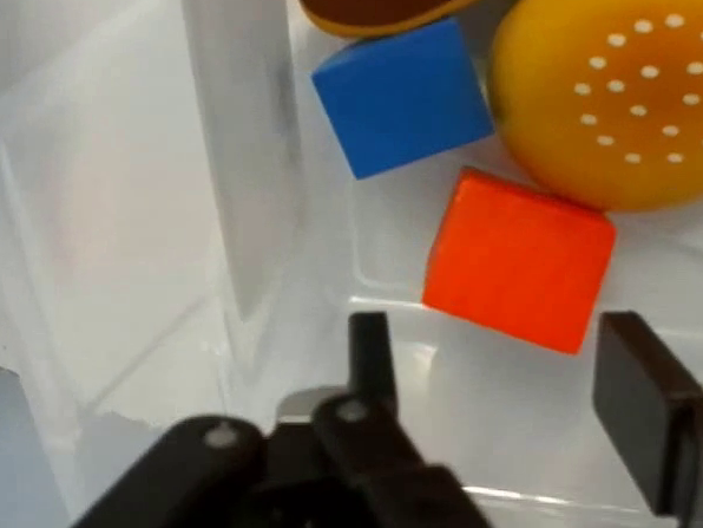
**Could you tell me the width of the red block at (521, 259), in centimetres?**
4.5

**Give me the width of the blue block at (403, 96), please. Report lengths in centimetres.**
3.7

